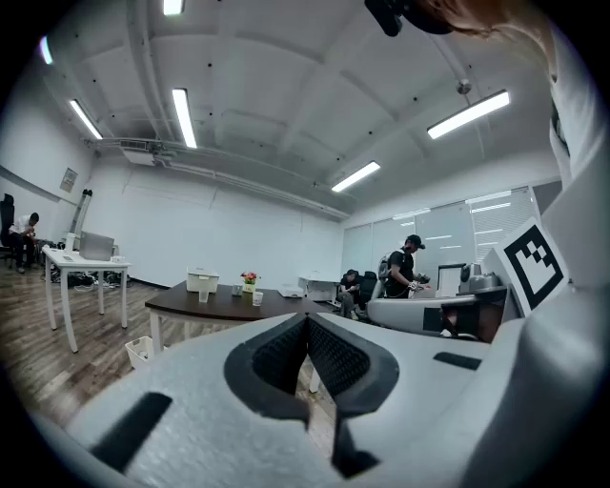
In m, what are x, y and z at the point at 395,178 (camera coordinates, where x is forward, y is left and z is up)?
(2.948, -2.162, 1.566)

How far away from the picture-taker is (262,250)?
350.4 cm

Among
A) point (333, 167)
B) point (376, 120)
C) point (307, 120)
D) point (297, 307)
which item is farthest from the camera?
point (333, 167)

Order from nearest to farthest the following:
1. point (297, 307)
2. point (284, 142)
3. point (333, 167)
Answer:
1. point (297, 307)
2. point (284, 142)
3. point (333, 167)

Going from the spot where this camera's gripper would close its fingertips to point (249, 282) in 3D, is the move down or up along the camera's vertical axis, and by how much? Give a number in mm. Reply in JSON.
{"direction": "down", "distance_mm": 309}

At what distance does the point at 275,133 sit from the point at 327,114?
119.3cm

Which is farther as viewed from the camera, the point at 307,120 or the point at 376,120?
the point at 307,120

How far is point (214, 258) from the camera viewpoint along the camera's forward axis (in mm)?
2991

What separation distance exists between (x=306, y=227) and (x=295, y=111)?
111.72 inches

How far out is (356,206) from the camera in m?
4.03

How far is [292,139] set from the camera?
8.967 feet

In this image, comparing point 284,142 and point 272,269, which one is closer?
point 284,142

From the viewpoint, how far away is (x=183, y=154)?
2.50m

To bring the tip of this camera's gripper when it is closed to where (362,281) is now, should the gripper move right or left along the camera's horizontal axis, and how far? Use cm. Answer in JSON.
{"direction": "right", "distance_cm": 122.2}

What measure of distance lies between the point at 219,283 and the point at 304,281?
2171 millimetres

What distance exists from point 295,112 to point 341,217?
3.06m

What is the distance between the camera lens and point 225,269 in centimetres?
307.4

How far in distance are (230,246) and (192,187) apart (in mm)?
1778

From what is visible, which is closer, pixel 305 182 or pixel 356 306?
pixel 356 306

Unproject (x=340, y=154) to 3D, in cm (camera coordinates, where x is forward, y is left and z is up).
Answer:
(307.9, -86.0, 214.0)

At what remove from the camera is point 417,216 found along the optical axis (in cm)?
236.7

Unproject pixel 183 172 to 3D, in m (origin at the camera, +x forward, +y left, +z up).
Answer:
(2.745, 3.046, 1.805)

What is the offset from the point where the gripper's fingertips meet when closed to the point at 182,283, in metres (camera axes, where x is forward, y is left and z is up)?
(0.875, 1.051, -0.287)

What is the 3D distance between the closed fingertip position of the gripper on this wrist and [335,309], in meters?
3.76

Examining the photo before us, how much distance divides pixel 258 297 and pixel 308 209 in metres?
3.60

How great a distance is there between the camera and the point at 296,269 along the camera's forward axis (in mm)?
3845

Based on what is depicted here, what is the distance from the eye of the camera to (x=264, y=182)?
135.83 inches
